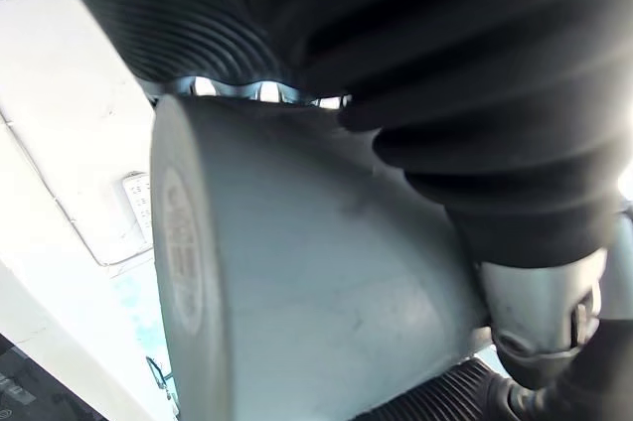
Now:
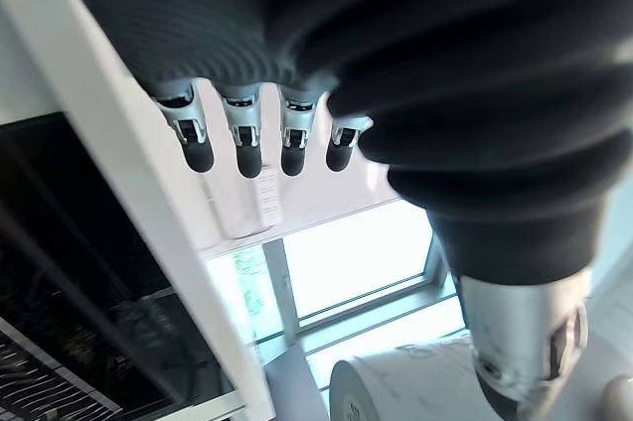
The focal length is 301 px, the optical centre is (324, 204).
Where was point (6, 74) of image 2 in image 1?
out of view
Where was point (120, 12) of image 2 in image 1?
on the gripper
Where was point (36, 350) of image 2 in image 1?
out of view
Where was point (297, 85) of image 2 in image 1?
on the gripper
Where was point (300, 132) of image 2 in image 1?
moved
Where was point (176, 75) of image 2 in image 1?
on the gripper
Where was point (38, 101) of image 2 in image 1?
out of view
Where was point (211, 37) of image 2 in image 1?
on the gripper
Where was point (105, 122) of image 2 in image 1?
out of view
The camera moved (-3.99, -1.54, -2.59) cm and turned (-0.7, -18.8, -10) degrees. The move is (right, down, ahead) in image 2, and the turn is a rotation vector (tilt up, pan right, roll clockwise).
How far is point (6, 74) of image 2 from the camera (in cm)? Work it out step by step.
Same point in image 1: out of view, so can't triangulate
Depth by eye ≈ 22.0 cm
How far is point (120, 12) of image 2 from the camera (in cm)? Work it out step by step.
Same point in image 1: it moves with the camera, so can't triangulate
Depth by eye ≈ 6.3 cm
